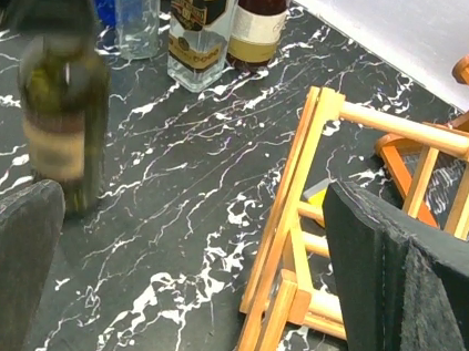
Operator: If the bottle at column 64, row 124 were knocked straight sideways toward the farther of the photo's left and right edges, which edge would it head for, left or right?
Robot: right
Operator: Pushing the rack at column 403, row 127 from its right side in the image, would it travel toward the edge or the middle of the photo?
Robot: the middle
Operator: For a person standing where the camera is and facing the same way, which hand, right or left, is nearer to the bottle at column 64, row 124?
Robot: left
